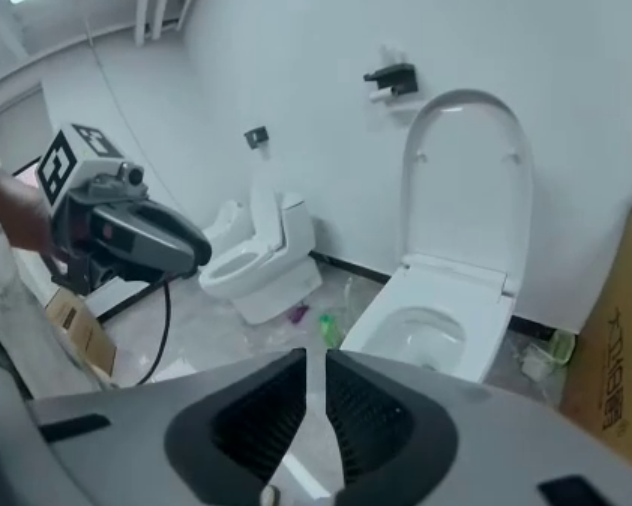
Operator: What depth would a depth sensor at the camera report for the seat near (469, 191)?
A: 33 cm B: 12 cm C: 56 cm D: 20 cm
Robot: C
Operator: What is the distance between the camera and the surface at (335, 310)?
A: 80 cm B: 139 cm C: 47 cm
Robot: B
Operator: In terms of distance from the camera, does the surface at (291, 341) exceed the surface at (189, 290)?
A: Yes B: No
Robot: B
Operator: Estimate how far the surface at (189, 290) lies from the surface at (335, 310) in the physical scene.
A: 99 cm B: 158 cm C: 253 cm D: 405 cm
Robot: B
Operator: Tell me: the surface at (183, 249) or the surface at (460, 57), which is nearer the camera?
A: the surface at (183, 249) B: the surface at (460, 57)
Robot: A
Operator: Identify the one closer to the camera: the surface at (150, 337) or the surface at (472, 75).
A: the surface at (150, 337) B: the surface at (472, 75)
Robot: B
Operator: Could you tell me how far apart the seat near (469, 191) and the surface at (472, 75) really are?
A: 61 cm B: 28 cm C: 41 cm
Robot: C
